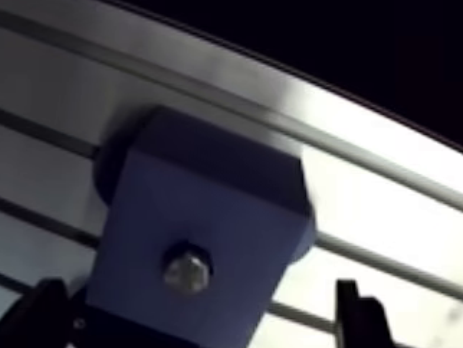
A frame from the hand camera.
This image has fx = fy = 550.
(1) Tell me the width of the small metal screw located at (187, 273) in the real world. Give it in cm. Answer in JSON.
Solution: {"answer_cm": 1.9}
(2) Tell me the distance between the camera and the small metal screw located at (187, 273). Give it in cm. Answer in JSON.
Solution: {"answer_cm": 21.3}
